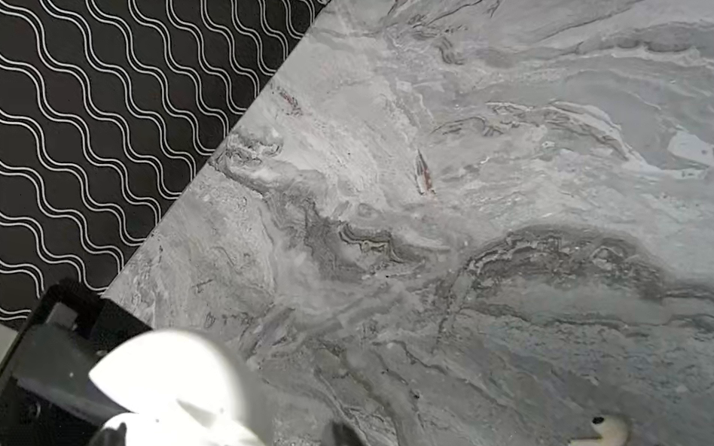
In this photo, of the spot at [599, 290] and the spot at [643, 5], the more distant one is the spot at [643, 5].
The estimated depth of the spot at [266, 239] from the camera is 53.1 cm.
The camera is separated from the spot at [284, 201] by 55.3 cm.
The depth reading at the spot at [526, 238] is 43.6 cm.
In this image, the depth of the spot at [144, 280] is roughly 56.3 cm.
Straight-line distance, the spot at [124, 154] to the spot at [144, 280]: 17.0 cm.
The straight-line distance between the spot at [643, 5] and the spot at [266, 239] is 40.5 cm.
